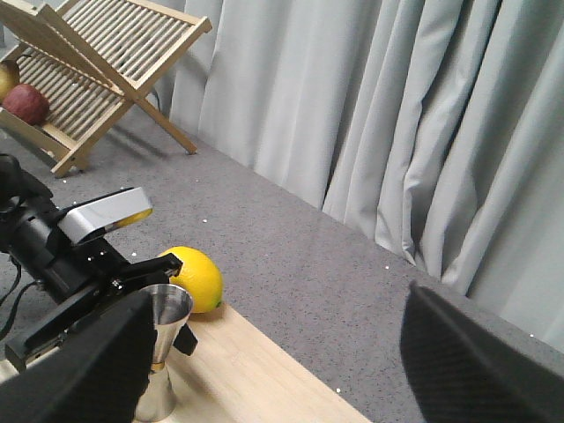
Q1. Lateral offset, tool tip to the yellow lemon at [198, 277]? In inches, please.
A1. left 3.5 in

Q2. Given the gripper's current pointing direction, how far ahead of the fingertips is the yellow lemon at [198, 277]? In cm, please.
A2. 30.3 cm

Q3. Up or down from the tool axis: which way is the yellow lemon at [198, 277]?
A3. down

